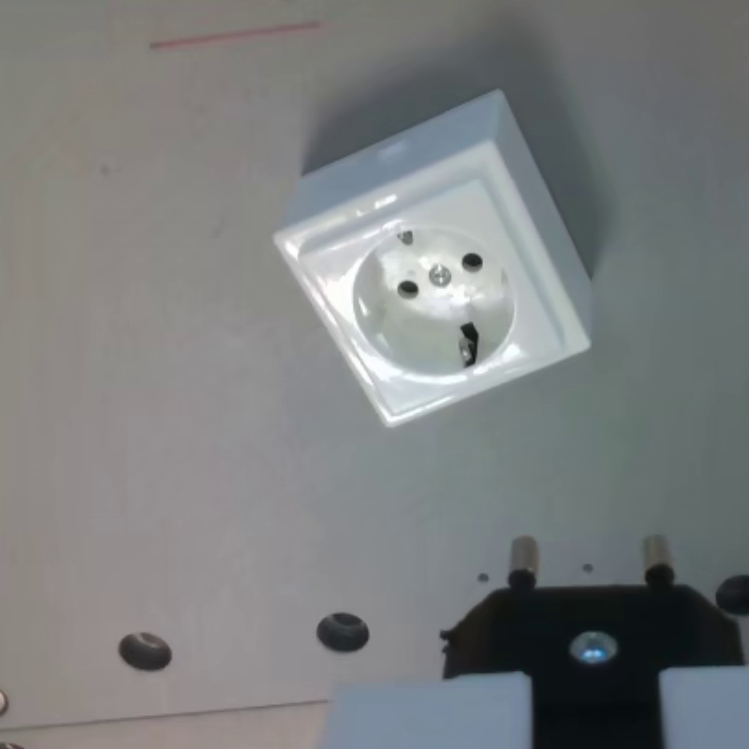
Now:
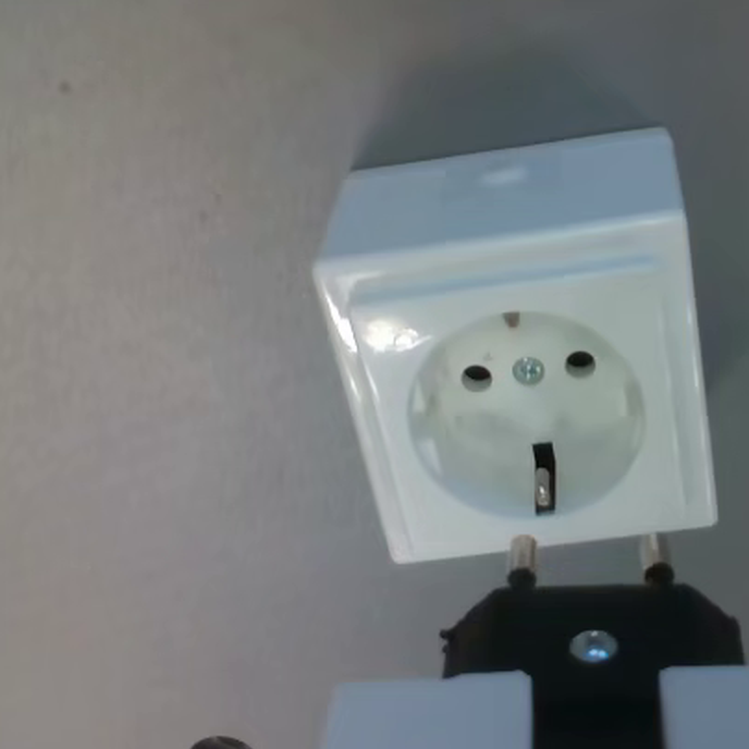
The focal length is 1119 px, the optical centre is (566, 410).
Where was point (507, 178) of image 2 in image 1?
[395, 150]
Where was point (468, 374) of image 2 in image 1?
[402, 288]
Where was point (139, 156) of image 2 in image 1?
[163, 202]
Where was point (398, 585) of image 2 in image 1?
[423, 468]
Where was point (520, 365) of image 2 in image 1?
[433, 273]
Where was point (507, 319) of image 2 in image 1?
[402, 238]
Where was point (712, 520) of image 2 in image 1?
[586, 345]
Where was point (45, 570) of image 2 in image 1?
[180, 513]
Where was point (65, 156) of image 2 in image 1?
[116, 215]
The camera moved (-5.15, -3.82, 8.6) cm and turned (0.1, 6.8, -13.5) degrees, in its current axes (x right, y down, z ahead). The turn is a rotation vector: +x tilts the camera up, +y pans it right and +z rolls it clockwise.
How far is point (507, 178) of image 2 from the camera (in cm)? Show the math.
Match in image 1: (395, 150)
Lens distortion: small
Corrected for the turn = (395, 150) rotated by (-0.1, -6.8, 13.5) degrees = (325, 97)
Parallax in x = 325 - 507 = -182 px
Pixels from centre = 325 - 566 = -241 px
Depth = (focal length * move right - pixels from centre * move ahead) / parallax = (1119 * (-5.15) - (-241) * 8.6) / (-182) = (-5762.85 - (-2072.6)) / (-182) = -3690.25 / (-182) = 20.3 cm
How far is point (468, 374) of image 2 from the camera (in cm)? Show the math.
Match in image 1: (402, 288)
Lens distortion: small
Corrected for the turn = (402, 288) rotated by (-0.1, -6.8, 13.5) degrees = (299, 236)
Parallax in x = 299 - 468 = -169 px
Pixels from centre = 299 - 566 = -267 px
Depth = (focal length * move right - pixels from centre * move ahead) / parallax = (1119 * (-5.15) - (-267) * 8.6) / (-169) = (-5762.85 - (-2296.2)) / (-169) = -3466.65 / (-169) = 20.5 cm
